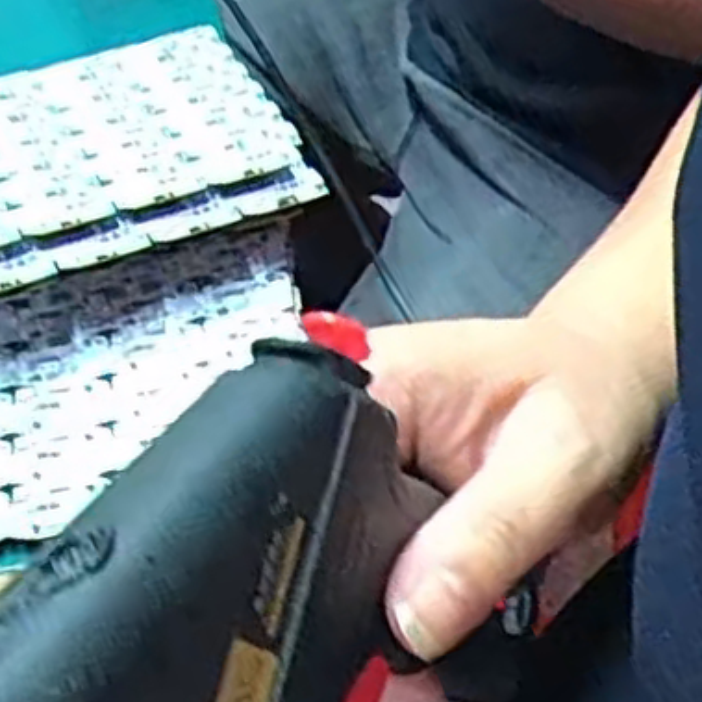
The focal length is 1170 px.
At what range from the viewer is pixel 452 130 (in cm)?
75.2

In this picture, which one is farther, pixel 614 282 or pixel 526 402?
pixel 614 282

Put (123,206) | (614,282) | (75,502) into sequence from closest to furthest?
(614,282), (75,502), (123,206)

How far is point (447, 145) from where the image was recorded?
0.767m

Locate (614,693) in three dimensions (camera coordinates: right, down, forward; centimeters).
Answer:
(5.6, 7.3, 24.4)

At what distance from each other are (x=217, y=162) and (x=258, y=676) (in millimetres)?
245

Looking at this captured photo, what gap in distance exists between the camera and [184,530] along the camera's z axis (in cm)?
15.7

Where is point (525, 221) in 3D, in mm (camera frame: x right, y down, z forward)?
(98, -73, 669)

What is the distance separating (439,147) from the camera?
2.543 feet

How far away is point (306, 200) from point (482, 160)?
36.6 cm

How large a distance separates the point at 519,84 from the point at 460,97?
2.06 inches

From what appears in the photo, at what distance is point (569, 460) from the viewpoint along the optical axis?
22.7 cm

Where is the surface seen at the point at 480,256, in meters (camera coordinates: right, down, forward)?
(0.073, -0.053, 0.666)

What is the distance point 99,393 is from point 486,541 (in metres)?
0.180

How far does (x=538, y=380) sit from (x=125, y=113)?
226mm

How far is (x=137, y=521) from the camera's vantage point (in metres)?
0.157

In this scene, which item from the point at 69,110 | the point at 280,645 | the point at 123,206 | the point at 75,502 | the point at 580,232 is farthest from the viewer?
the point at 580,232

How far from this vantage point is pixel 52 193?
374 mm

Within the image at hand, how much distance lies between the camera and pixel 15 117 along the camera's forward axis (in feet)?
1.362

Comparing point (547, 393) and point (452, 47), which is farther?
point (452, 47)

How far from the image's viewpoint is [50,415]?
35.4cm

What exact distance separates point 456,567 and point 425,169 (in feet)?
1.953

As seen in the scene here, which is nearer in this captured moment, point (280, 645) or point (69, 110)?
point (280, 645)
